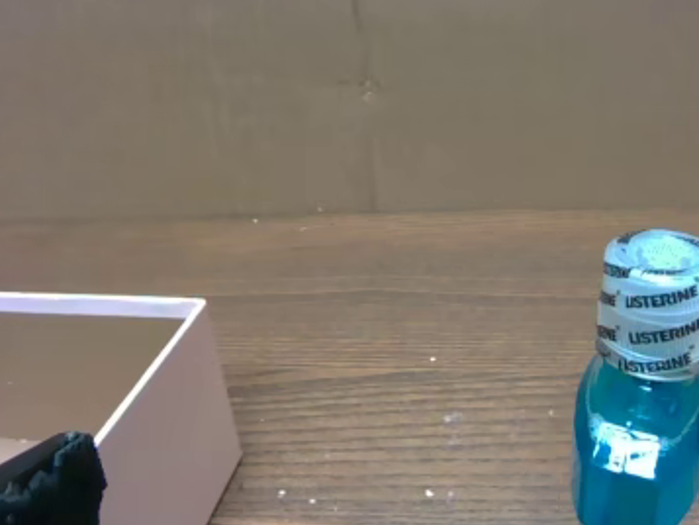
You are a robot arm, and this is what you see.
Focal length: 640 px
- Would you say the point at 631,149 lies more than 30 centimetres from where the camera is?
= Yes.
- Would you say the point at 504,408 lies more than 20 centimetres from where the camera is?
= Yes.
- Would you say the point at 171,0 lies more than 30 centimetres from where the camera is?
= Yes.
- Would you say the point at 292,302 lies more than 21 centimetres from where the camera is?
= Yes.
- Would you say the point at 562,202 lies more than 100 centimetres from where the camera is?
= No.
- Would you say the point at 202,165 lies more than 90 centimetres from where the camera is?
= No.
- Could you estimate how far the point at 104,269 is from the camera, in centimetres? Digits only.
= 59.5
